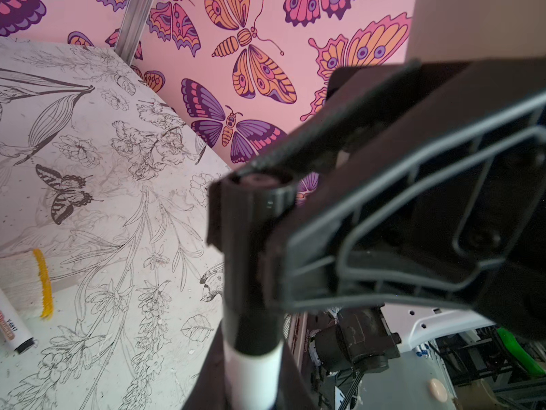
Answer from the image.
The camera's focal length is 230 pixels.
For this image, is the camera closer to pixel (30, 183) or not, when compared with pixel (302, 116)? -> yes
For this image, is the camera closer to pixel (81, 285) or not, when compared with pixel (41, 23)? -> yes
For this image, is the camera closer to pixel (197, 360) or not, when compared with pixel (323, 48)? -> yes
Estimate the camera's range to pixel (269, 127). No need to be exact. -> about 23in
